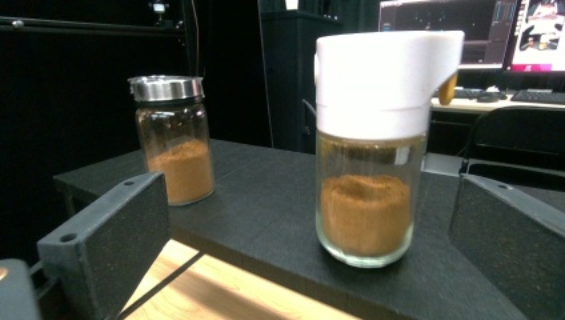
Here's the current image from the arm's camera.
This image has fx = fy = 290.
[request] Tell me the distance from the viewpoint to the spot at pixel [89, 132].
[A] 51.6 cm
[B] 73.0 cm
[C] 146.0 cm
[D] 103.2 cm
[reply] D
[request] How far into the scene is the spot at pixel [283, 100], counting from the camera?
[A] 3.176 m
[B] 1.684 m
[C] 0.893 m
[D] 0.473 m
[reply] B
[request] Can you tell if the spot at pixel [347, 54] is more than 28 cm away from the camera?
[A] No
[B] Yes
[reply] A
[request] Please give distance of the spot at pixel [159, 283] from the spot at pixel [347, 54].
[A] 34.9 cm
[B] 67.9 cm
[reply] A
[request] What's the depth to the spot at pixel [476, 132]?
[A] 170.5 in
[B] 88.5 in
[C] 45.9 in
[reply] C
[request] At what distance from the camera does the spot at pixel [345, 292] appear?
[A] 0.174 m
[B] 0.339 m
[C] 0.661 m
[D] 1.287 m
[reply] A
